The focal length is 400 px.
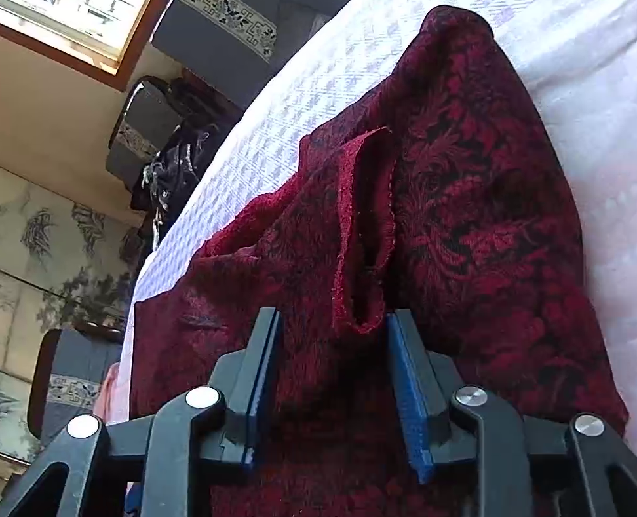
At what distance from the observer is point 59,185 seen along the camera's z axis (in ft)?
5.826

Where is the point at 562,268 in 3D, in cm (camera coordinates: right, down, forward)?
(7.0, 0.4, 10.2)

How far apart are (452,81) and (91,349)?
5.611 ft

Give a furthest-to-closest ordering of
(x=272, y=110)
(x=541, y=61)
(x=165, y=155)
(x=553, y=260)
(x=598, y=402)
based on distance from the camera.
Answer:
(x=165, y=155) > (x=272, y=110) > (x=541, y=61) > (x=553, y=260) > (x=598, y=402)

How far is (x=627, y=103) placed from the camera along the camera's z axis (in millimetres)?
109

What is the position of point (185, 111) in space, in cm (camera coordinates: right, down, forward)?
(-48.7, -52.3, 135.7)

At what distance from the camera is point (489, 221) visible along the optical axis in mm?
121

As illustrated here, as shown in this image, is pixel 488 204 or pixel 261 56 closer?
pixel 488 204

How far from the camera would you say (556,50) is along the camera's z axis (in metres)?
0.142

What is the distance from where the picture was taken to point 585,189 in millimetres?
121

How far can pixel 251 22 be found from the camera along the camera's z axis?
41.88 inches

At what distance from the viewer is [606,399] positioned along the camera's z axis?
0.083 meters

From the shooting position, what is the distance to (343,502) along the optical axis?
0.147 meters

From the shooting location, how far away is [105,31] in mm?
1379

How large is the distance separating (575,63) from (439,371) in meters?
0.141

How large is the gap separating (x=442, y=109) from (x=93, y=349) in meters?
1.701

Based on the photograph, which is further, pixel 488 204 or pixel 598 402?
pixel 488 204

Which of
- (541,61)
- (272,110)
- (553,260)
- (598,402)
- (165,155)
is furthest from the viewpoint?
(165,155)

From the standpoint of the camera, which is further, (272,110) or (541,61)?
(272,110)

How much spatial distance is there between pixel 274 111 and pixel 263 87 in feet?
2.993

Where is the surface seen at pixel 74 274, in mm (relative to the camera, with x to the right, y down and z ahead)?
(-1219, 105, 1776)

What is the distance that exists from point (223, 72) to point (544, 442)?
1352 millimetres

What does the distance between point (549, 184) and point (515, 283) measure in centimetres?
3.4
